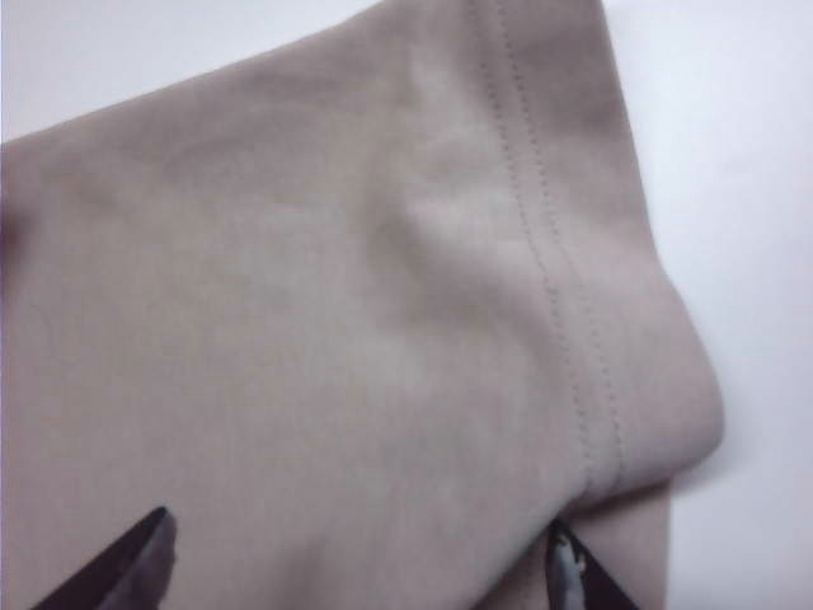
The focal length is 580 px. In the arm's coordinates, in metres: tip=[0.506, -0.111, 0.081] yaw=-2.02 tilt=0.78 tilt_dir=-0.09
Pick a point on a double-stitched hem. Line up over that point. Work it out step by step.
Double-stitched hem: pixel (559, 280)
Where the gripper would land: (422, 499)
Offset right in the image ≈ 0.030 m
Offset up in the image ≈ 0.047 m
Image right, in the arm's axes = (cos(yaw), sin(yaw)) = (cos(-2.02), sin(-2.02)) = (-0.434, -0.901)
Image up, in the arm's axes = (-sin(yaw), cos(yaw)) = (0.901, -0.434)
Move = offset right × image right + offset up × image up = 0.030 × (-0.434, -0.901) + 0.047 × (0.901, -0.434) = (0.029, -0.047) m
Target = tip + move = (0.506, -0.111) + (0.029, -0.047) = (0.535, -0.158) m
Distance to move = √(0.029² + (-0.047)²) = 0.055 m
Lined up before the move (within 0.02 m)? 0.055 ≥ 0.02, so no
